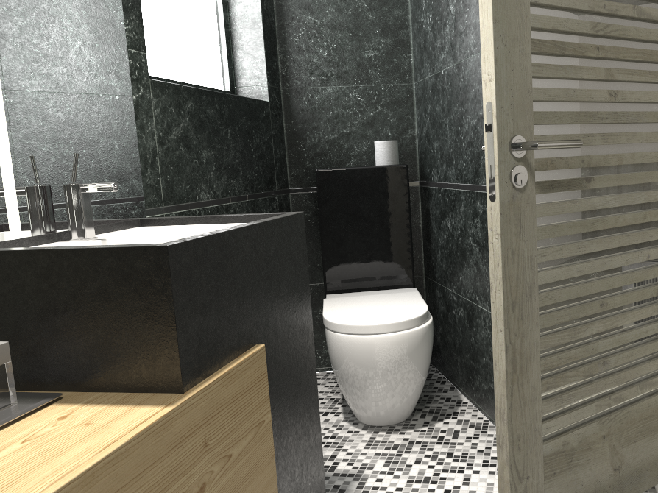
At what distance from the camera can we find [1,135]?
69.8 inches

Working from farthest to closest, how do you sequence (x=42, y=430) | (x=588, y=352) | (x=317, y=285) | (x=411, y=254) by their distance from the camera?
(x=317, y=285)
(x=411, y=254)
(x=588, y=352)
(x=42, y=430)

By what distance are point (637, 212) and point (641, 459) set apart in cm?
86

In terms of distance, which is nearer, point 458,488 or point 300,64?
point 458,488

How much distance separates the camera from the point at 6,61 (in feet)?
5.88

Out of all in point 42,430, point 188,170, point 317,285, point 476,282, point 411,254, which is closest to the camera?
point 42,430

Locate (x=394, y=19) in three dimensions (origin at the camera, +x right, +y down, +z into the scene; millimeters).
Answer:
(363, -1258, 3551)

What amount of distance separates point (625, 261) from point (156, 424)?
1482 millimetres

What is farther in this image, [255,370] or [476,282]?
[476,282]

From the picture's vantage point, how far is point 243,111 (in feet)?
10.4

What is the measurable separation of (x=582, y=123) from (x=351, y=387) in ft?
5.00

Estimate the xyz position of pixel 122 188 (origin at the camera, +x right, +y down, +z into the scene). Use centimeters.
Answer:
(-66, -19, 222)

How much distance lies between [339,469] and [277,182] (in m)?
1.59

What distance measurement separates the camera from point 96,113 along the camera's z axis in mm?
2114

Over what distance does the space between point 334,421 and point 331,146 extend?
1506 millimetres

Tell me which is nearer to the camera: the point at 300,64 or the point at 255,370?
the point at 255,370

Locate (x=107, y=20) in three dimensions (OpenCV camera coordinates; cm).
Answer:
(-69, -72, 217)

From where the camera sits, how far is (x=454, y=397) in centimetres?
319

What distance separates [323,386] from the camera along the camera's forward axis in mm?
3557

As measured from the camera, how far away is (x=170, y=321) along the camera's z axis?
1431 mm

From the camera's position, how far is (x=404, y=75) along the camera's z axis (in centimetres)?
359

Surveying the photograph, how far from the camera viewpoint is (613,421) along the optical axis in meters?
2.01

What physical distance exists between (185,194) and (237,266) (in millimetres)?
1055
